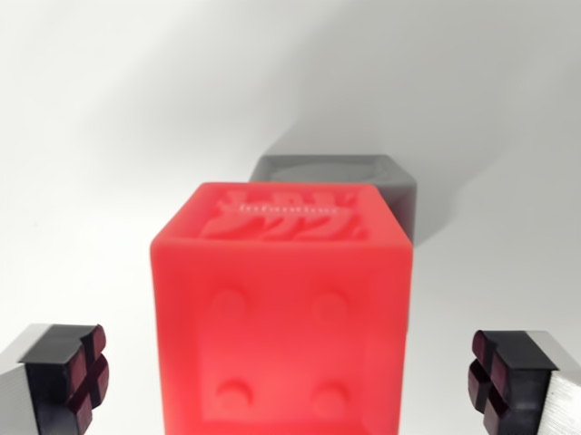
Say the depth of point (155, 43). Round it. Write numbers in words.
eighteen centimetres

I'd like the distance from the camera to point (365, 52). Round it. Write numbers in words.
eighteen centimetres

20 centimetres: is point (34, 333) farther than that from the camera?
nope

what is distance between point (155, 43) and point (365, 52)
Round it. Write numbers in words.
eight centimetres

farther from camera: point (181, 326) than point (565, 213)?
nope

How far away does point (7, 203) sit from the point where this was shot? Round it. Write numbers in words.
twenty centimetres

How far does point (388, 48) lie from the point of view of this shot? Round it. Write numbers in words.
eighteen centimetres

